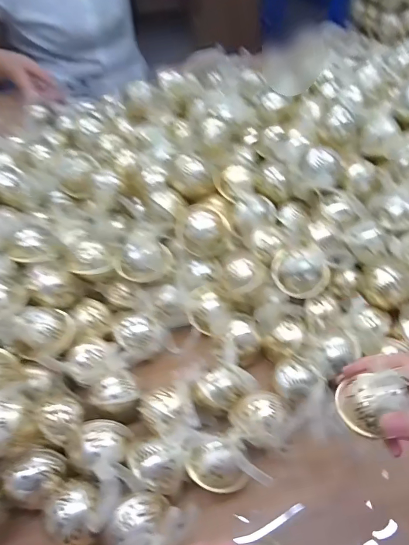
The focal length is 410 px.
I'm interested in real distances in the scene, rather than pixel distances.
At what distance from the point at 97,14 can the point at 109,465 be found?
1194 millimetres

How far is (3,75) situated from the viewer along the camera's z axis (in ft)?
3.72

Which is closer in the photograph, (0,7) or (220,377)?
(220,377)

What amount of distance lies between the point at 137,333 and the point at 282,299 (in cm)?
16.9

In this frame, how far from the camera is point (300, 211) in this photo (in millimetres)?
557

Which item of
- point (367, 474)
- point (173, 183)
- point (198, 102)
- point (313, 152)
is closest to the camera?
point (367, 474)

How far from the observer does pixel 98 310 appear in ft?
1.59

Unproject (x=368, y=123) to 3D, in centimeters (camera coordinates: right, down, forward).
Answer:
(22.6, -19.0, 58.7)

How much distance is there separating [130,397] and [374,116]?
0.49 m

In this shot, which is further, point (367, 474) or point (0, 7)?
point (0, 7)

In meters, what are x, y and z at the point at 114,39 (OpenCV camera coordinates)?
(-0.225, -0.594, 1.322)

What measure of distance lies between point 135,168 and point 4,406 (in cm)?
39.4

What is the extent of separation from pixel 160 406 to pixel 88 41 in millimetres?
1130

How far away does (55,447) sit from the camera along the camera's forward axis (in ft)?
1.24

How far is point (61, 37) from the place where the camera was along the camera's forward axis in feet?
4.03

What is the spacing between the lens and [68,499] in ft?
1.04

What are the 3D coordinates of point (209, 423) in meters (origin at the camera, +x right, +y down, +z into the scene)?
(0.006, 0.163, 0.405)

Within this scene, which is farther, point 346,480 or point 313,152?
point 313,152

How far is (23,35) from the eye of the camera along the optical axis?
1233 mm

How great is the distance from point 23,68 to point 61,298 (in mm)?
695

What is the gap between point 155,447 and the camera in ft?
1.13

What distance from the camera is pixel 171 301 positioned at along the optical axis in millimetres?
493

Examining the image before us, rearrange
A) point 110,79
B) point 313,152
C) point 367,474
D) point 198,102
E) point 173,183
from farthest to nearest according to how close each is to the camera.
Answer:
point 110,79 → point 198,102 → point 173,183 → point 313,152 → point 367,474
